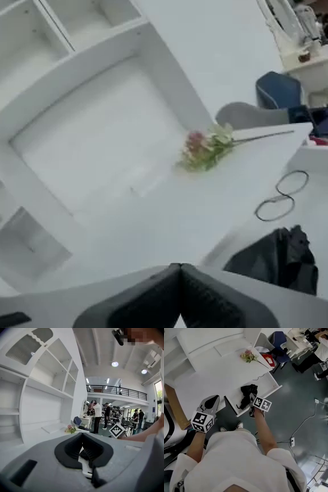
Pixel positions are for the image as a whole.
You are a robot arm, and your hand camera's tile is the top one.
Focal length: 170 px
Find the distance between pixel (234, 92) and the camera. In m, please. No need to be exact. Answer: 1.01 metres.
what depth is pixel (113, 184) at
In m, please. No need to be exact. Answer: 0.78 metres.
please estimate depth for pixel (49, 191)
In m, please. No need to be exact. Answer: 0.68 metres.
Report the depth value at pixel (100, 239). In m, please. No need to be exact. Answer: 0.51 metres.
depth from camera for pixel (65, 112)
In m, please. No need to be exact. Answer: 0.71 metres.
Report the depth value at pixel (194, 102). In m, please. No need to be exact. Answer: 0.70 metres.
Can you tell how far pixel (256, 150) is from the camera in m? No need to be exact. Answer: 0.41 metres.
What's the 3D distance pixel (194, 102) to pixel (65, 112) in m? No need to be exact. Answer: 0.56 metres.
